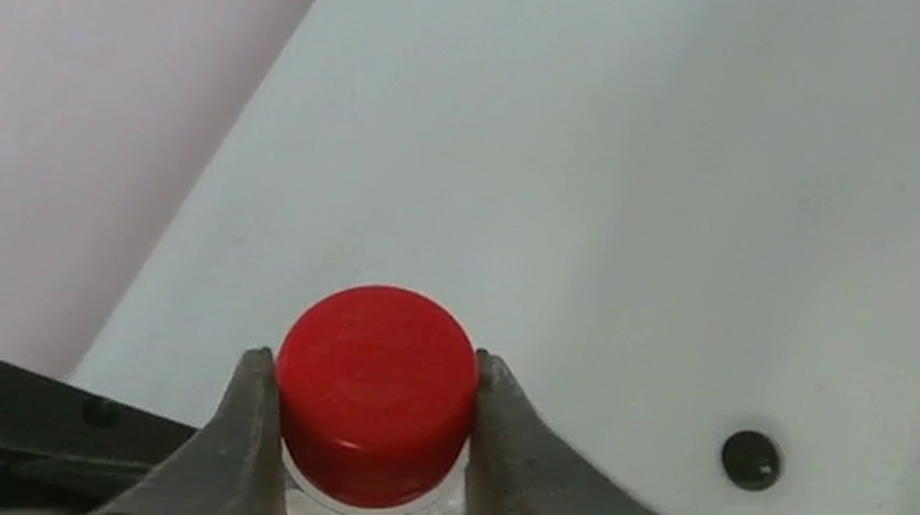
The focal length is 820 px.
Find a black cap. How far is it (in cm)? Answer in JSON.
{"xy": [751, 455], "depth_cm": 42.4}
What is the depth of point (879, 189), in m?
0.47
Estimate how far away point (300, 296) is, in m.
0.65
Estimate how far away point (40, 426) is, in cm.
18.6
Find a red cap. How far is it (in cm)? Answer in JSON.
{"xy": [376, 359], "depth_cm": 12.0}
